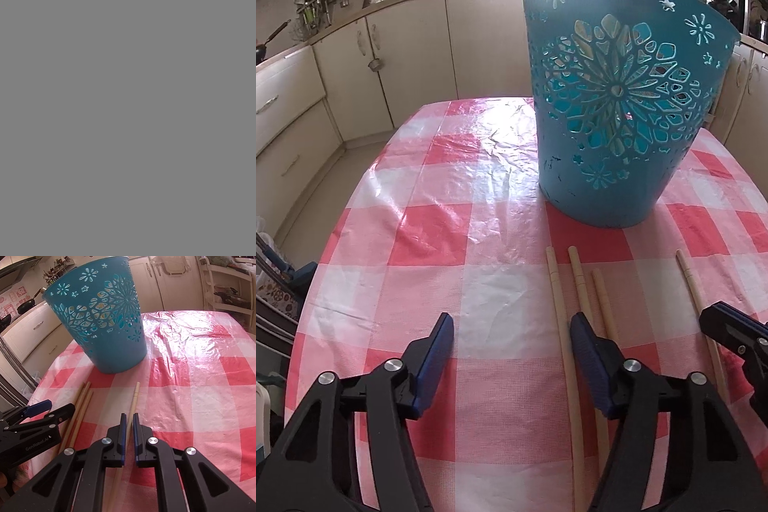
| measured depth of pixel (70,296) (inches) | 3.5 |
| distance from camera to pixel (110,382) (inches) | 7.2 |
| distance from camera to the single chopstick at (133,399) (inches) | 5.8 |
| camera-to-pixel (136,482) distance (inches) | 3.3 |
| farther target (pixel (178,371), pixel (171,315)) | pixel (171,315) |
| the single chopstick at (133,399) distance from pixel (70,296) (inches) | 5.5 |
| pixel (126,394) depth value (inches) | 6.2 |
